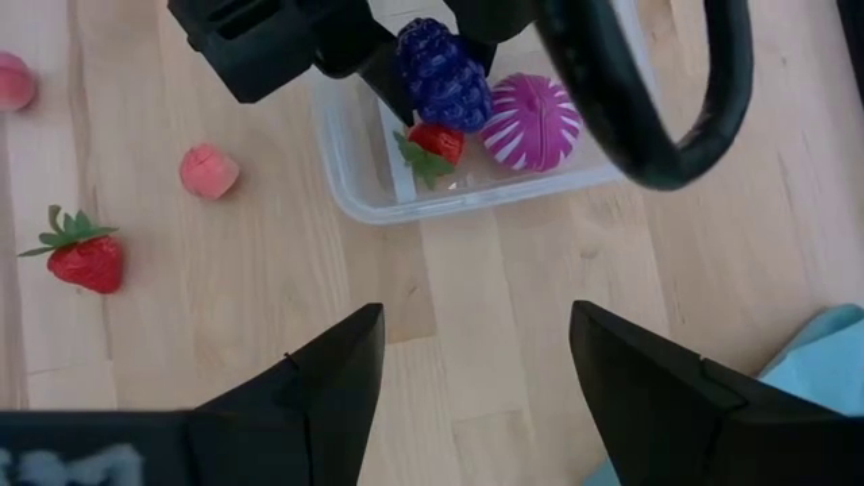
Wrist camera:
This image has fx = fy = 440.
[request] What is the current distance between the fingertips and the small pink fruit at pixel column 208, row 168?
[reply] About 19.7 cm from the small pink fruit at pixel column 208, row 168.
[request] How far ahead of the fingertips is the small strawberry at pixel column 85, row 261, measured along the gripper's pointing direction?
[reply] Still 11.6 cm.
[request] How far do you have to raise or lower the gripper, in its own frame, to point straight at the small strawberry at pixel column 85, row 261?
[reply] The gripper's vertical error to the small strawberry at pixel column 85, row 261, expressed in its own frame, is 3.3 cm down.
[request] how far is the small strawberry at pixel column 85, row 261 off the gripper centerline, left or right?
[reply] 19.6 cm to the left, approximately.
